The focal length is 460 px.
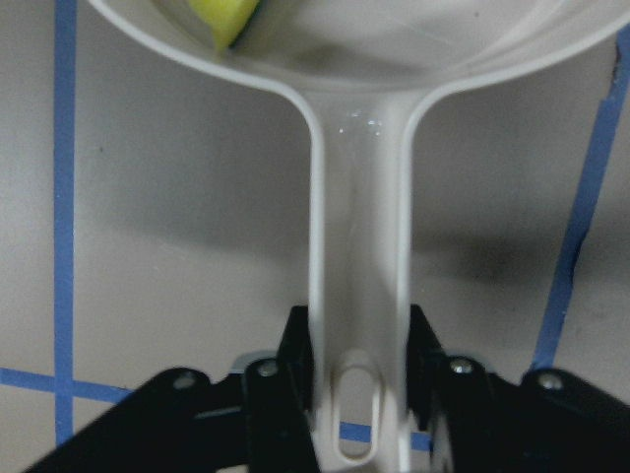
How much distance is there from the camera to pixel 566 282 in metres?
0.210

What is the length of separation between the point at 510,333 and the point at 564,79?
11.7 centimetres

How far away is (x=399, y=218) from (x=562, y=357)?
12.9cm

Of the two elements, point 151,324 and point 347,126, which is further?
point 151,324

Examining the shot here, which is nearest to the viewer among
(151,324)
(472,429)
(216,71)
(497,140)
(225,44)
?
(472,429)

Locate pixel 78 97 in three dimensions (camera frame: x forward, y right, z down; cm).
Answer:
(21.0, -11.1, -6.4)

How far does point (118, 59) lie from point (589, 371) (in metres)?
0.262

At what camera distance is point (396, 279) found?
145 millimetres

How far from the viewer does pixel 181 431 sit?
95 mm

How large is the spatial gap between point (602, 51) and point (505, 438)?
184mm

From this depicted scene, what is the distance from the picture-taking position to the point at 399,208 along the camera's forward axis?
14.8 centimetres

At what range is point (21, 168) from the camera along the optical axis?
0.216 meters

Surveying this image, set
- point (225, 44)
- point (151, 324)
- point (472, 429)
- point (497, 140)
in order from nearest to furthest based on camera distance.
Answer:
point (472, 429) → point (225, 44) → point (497, 140) → point (151, 324)

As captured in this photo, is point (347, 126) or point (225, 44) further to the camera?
point (225, 44)

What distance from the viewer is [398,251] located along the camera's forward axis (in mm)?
146

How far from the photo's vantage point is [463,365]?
0.353ft

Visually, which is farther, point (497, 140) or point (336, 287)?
point (497, 140)

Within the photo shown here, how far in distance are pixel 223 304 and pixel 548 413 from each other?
0.510 ft

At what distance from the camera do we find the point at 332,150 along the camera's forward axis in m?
0.156

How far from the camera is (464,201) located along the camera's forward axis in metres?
0.207

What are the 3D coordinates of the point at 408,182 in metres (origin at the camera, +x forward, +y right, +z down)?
(0.145, 0.028, -0.017)

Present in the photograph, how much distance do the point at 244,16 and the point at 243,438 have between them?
0.145m

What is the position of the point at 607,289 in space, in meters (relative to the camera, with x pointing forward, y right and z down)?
(0.209, 0.133, 0.025)
